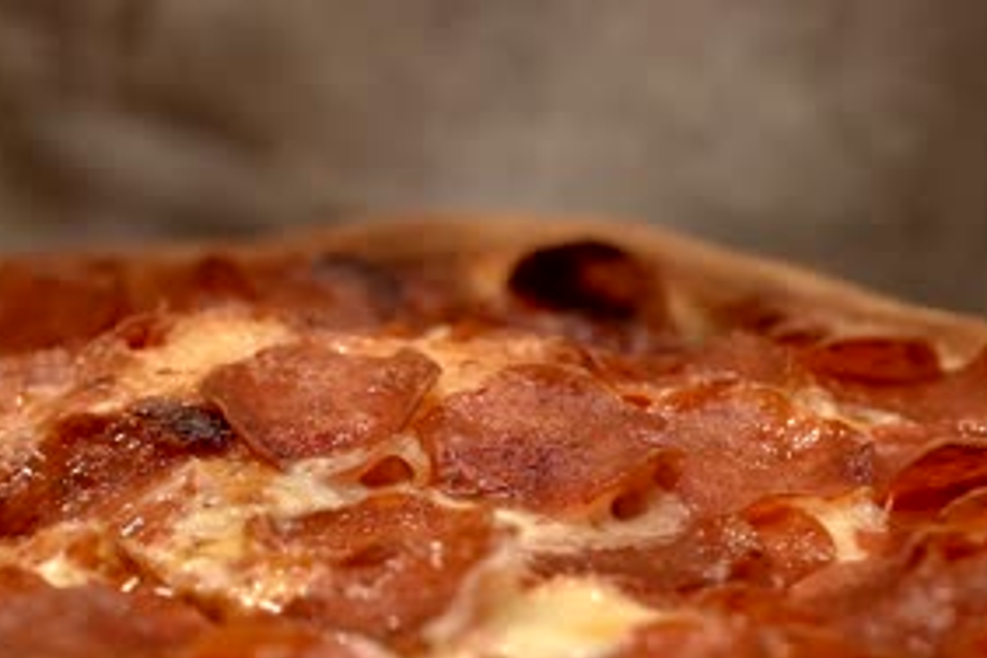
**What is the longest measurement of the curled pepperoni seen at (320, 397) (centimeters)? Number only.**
3.7

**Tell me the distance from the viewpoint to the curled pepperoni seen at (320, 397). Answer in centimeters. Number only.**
55.7

